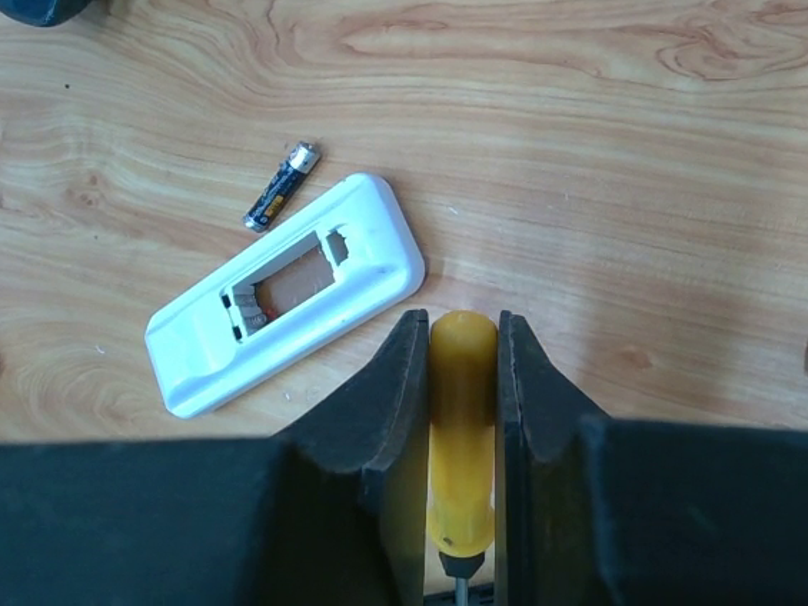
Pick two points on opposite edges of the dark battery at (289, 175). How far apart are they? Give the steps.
True span ≈ 4.4 cm
Opposite edges: (253, 229), (311, 144)
Span in the image = √((311 - 253)² + (229 - 144)²) = 103 px
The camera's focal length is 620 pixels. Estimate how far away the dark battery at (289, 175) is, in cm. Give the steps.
Distance = focal length × true span / span in the image = 620 × 4.4 / 103 = 26.5 cm
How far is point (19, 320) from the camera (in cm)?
32.7
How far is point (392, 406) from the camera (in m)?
0.09
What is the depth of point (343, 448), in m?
0.07
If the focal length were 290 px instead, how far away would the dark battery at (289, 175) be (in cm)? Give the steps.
Distance = focal length × true span / span in the image = 290 × 4.4 / 103 = 12.4 cm
